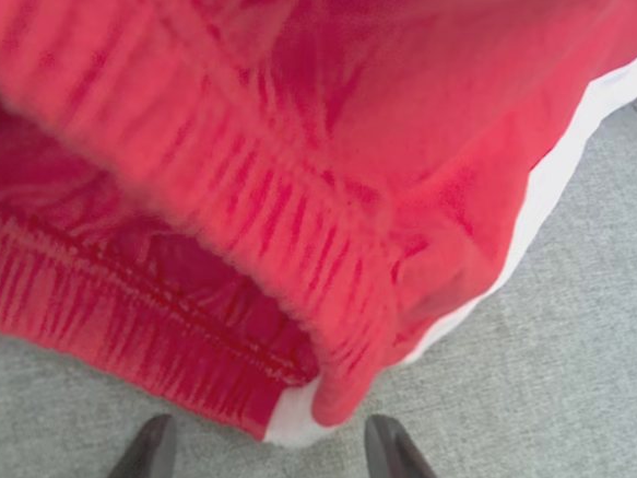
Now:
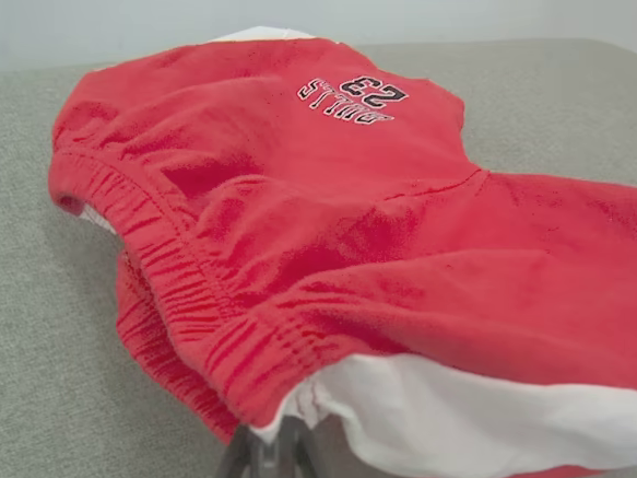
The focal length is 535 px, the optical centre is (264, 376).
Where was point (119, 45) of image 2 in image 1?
out of view
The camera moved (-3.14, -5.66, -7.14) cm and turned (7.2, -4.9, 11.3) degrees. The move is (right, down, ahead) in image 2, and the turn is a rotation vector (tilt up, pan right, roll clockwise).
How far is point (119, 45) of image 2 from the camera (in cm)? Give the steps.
Same point in image 1: out of view, so can't triangulate
Estimated depth: about 47.0 cm
